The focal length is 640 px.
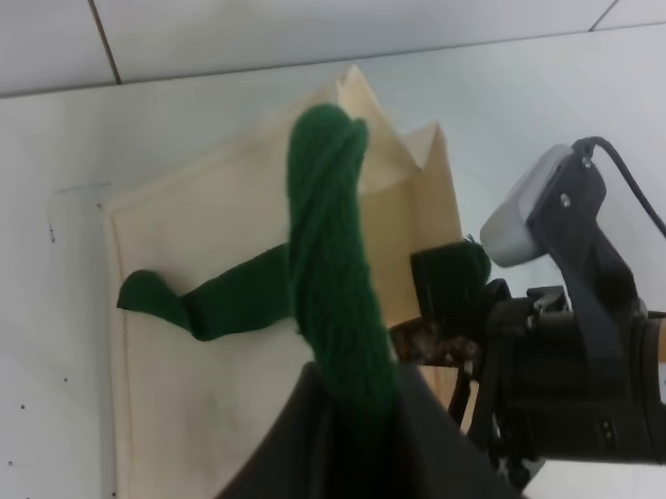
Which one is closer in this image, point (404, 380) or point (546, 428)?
point (404, 380)

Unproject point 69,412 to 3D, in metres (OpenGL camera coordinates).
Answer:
(-0.180, -0.111, -0.446)

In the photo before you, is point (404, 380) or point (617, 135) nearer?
point (404, 380)

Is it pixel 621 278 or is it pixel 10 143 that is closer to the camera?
pixel 621 278

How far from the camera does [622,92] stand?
1.858 ft

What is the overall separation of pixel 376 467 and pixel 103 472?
1.283 ft

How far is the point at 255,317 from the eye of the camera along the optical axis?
0.452m

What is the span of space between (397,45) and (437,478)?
49.5 centimetres

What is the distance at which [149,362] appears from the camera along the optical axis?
45.9cm

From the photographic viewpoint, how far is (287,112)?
20.31 inches

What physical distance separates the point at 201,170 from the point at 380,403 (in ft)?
1.374

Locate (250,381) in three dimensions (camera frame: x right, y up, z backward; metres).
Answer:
(-0.060, -0.095, -0.466)

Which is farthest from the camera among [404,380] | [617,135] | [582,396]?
[617,135]

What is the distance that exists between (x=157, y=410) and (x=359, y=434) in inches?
15.07

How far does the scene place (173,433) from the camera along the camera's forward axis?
0.450 m

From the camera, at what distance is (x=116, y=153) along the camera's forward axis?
0.492m

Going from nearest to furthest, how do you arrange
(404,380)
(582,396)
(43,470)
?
1. (404,380)
2. (582,396)
3. (43,470)

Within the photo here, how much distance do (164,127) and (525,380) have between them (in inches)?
13.96

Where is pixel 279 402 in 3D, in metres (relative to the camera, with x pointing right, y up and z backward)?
(-0.038, -0.111, -0.465)

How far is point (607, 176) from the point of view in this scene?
545 mm

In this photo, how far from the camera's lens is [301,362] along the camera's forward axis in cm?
47.4

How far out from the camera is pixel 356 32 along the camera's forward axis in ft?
1.659

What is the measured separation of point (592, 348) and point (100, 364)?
1.132 feet
